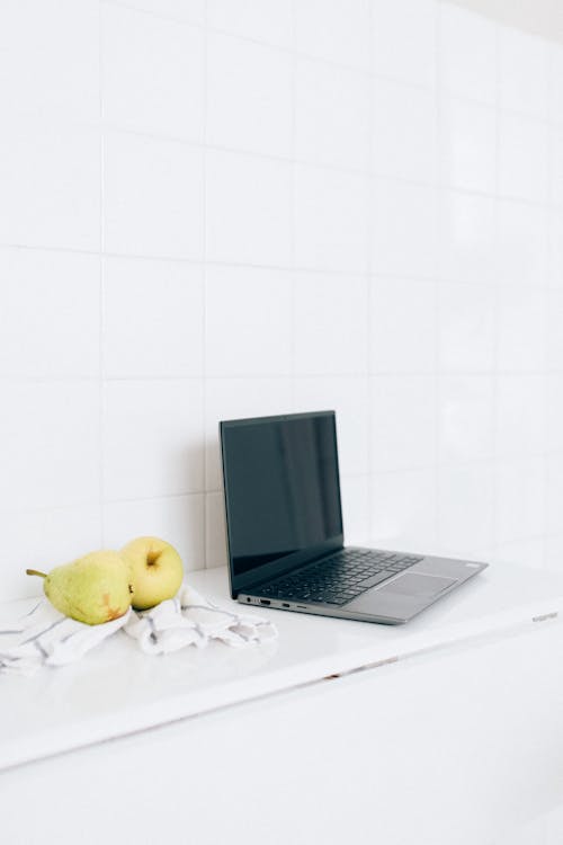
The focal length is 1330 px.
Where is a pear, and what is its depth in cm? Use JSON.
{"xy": [89, 587], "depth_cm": 129.3}
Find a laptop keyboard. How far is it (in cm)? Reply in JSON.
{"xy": [338, 577], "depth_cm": 151.0}
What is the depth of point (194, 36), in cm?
155.6
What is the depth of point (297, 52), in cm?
166.0
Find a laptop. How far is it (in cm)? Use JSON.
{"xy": [312, 531], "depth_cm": 158.9}
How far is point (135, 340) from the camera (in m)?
1.523
